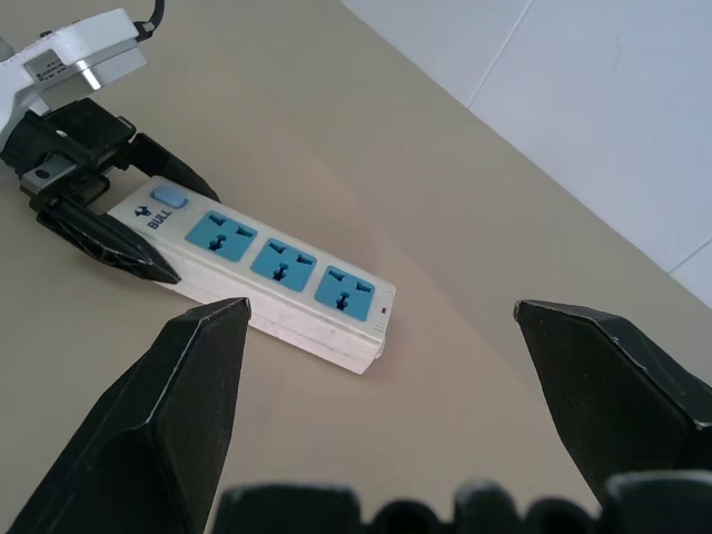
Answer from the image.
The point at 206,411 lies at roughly 75 millimetres from the camera.
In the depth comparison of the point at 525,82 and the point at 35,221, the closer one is the point at 35,221.
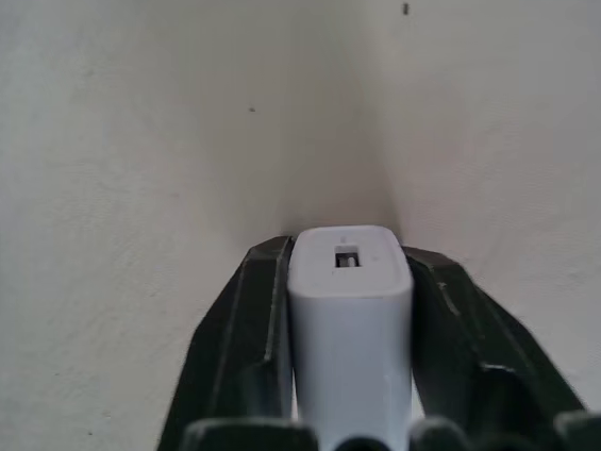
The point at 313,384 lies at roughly 80 millimetres from the camera.
